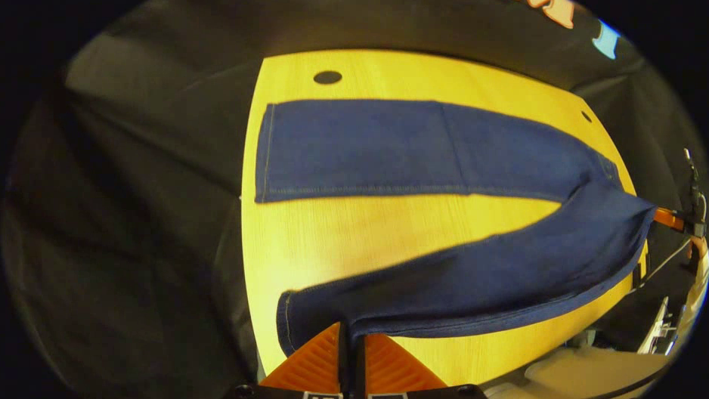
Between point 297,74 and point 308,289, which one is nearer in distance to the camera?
point 308,289

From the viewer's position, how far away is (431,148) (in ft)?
1.17

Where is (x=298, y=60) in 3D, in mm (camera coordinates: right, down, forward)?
(-115, -340, 427)

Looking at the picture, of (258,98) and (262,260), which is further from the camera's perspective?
(258,98)

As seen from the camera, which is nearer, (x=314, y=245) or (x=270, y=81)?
(x=314, y=245)

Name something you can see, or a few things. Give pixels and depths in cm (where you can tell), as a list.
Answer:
- jeans [431, 148]
- table [295, 251]: 27.7 cm

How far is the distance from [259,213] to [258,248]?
0.167 ft

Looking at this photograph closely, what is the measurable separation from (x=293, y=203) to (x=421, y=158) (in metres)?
0.20

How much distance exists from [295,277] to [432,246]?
0.578ft

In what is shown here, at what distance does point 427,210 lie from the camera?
0.31 meters

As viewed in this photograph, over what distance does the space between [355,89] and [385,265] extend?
340 millimetres

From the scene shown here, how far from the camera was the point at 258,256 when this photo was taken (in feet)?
0.88

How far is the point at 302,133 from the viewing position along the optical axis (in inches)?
13.74

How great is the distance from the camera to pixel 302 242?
28.2 cm

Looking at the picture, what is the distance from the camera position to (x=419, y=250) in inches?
11.39

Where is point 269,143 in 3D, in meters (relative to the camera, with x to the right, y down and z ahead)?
(-0.126, -0.099, 0.339)

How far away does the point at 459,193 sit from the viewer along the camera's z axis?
32.8 cm

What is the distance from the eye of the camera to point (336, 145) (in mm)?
344
